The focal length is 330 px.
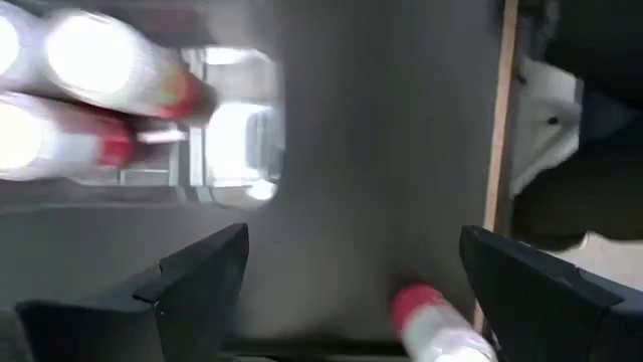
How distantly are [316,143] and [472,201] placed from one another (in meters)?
0.197

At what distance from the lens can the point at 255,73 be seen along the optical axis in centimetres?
35.4

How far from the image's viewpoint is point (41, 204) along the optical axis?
1.167 feet

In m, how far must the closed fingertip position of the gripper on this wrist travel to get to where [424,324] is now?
0.234

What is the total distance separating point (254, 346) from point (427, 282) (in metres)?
0.222

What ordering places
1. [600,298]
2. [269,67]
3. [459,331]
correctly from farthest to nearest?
1. [269,67]
2. [459,331]
3. [600,298]

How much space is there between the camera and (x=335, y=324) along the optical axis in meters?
0.392

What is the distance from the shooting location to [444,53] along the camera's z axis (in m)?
0.364

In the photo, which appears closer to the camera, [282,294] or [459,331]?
[459,331]

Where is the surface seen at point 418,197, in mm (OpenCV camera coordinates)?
(110, 16, 381)

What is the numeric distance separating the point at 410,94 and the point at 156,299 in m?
0.356

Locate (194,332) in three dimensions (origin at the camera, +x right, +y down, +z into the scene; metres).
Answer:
(-0.029, 0.033, 0.072)

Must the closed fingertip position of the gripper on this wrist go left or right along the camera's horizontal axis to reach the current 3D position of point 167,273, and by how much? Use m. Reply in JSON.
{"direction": "left", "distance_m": 0.044}

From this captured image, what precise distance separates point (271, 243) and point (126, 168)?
181 millimetres

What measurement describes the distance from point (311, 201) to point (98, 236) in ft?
0.798

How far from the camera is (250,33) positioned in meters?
0.349

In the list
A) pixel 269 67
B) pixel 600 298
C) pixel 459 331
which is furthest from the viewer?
pixel 269 67

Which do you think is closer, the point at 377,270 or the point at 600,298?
the point at 600,298

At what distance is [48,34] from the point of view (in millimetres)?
215

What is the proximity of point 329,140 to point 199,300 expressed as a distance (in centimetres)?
30.6

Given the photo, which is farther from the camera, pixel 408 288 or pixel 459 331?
pixel 408 288

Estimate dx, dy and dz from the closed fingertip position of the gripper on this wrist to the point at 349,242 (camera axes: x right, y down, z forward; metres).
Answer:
(0.019, 0.050, 0.273)

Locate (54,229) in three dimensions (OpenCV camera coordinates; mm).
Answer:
(-302, 51, 360)

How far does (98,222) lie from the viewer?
1.186 feet

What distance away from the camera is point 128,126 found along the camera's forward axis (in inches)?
13.84

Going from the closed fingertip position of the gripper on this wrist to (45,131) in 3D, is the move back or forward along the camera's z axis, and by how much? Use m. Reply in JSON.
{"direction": "forward", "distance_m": 0.124}

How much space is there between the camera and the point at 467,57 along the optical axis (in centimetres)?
36.7
